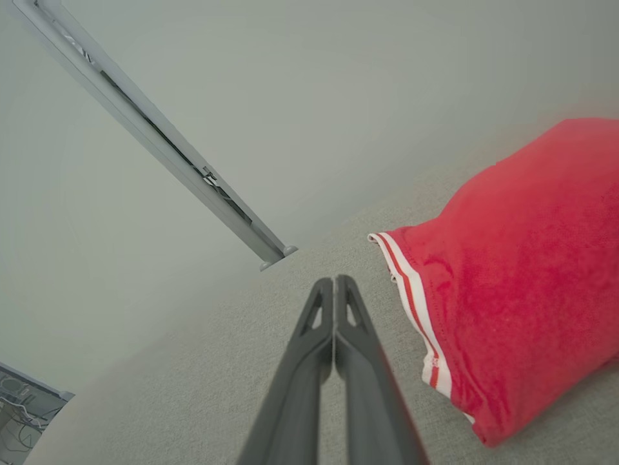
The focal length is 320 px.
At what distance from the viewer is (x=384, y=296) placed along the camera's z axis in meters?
0.279

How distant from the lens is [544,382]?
13.7cm

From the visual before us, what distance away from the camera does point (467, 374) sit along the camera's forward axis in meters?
0.150

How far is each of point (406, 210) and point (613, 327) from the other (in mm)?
246

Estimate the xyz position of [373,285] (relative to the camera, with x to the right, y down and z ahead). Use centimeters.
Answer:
(6.0, 5.1, 29.8)

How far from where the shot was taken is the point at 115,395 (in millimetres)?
506

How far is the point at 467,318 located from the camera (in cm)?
16.2

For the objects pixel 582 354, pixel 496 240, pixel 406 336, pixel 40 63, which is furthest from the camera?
pixel 40 63

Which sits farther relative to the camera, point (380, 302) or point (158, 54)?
point (158, 54)

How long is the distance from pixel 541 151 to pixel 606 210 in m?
0.072

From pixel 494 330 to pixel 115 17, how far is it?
576mm

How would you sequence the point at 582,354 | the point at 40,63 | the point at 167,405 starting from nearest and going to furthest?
the point at 582,354 < the point at 167,405 < the point at 40,63

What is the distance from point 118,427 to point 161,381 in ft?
0.239

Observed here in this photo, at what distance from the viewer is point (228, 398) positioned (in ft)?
1.024

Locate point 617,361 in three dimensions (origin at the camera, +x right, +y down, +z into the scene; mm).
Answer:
(154, 65, 145)

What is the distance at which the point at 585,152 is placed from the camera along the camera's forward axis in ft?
0.603

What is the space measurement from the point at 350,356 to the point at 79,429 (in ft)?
2.068

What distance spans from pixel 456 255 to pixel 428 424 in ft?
0.337

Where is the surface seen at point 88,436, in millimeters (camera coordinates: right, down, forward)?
(-311, 288, 455)

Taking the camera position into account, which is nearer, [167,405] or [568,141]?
[568,141]

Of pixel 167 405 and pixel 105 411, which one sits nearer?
pixel 167 405

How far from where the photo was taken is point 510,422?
0.137 metres

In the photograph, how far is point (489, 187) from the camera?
0.705ft
